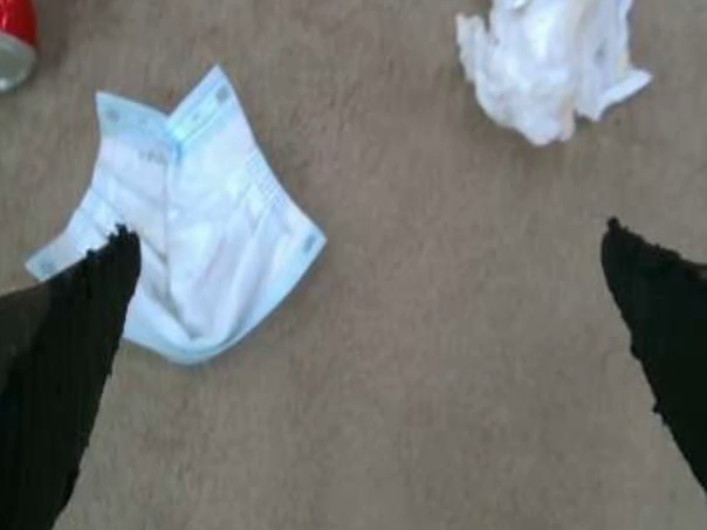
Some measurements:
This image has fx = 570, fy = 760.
### Tell me the distance from the camera to point (x=383, y=184).
Approx. 28.9 cm

### Give me the depth of the face mask at (x=187, y=217).
Approx. 26.9 cm

### From this vantage point, how far off is point (x=137, y=363)?
Approx. 27.6 cm

### Depth of the crumpled tissue at (x=555, y=13) from the viewer?
Approx. 27.7 cm

### What's the distance to point (x=290, y=119) from the camera position?
Approx. 29.4 cm

### Guess how far point (x=42, y=77) is from the lens.
Approx. 29.9 cm

